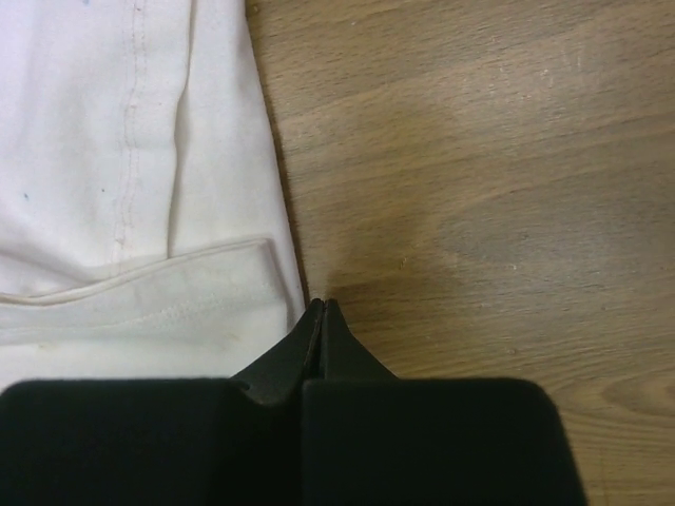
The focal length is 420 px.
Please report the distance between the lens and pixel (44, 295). As far as I can tell, pixel (44, 295) is 16.6cm from the camera.
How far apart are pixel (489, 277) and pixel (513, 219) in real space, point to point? The actual distance between pixel (489, 277) and pixel (513, 219) is close to 2.2cm.
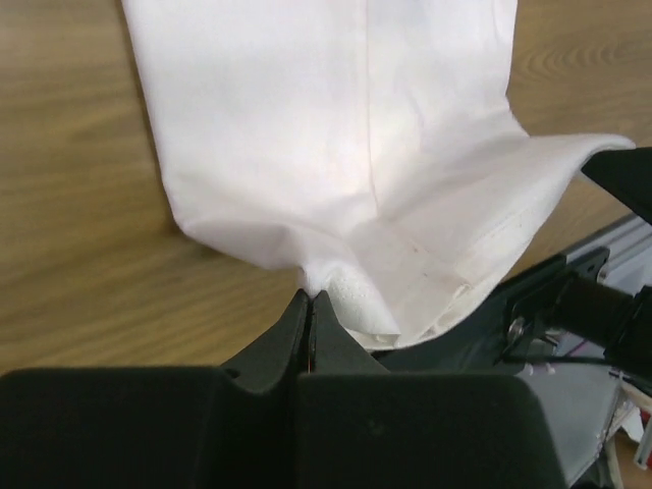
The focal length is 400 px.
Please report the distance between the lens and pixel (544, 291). As far as I can tell, pixel (544, 291) is 41.4cm from the camera.
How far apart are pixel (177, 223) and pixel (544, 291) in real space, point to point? The actual distance between pixel (177, 223) and pixel (544, 291) is close to 37.9cm.
